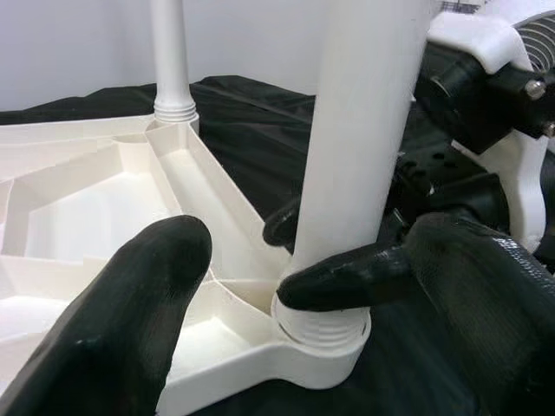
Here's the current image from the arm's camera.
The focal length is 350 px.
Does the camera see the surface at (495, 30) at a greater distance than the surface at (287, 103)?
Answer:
No
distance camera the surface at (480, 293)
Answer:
About 7.0 cm
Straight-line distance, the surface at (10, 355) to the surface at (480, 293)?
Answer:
About 19.2 cm
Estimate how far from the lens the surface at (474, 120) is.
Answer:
About 12.9 cm
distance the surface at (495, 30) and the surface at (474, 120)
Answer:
About 3.0 cm
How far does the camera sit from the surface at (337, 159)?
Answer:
About 13.2 cm
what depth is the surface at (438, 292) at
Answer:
About 8.5 cm
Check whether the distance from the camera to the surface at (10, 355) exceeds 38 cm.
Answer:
No
